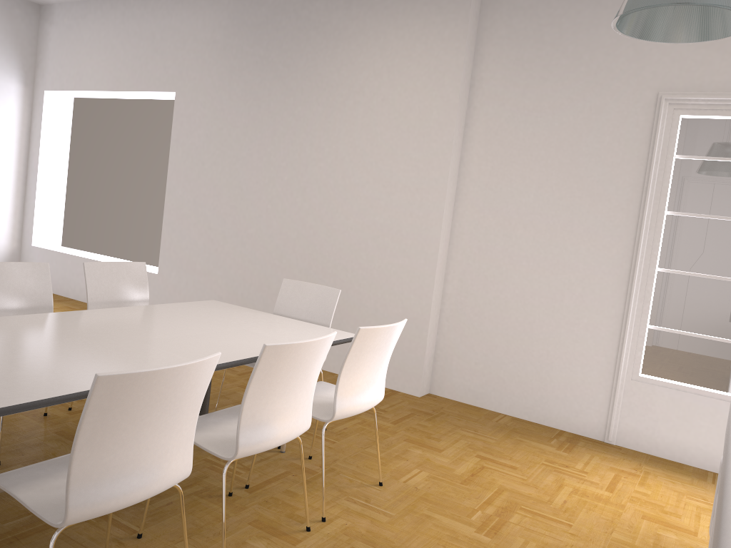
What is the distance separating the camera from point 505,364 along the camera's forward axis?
500 centimetres

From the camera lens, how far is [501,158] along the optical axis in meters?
5.01

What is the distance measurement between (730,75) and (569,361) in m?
2.24

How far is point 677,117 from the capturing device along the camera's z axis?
437cm

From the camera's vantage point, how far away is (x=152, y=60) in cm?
681

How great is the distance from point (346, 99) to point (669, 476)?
3806mm

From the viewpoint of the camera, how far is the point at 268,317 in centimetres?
395

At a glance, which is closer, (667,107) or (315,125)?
(667,107)

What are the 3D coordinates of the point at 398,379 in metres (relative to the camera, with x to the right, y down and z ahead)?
(0.28, 0.99, 5.28)

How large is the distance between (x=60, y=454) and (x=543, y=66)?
13.6ft

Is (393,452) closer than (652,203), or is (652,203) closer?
(393,452)

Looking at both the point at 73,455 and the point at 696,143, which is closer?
the point at 73,455

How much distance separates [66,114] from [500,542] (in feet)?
24.7

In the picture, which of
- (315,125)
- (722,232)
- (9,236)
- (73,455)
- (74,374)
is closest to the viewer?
(73,455)

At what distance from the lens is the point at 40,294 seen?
3.67m

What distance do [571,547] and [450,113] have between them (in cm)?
327

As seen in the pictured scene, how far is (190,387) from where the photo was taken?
2031 mm

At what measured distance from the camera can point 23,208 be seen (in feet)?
26.4

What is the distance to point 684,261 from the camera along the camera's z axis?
14.4ft

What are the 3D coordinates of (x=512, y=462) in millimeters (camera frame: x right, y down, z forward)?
(930, 1271, 3994)

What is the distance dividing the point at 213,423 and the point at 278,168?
3596mm

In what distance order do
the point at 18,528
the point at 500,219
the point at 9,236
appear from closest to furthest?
the point at 18,528, the point at 500,219, the point at 9,236

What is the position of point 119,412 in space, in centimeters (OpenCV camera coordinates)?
(-71, 44, 182)
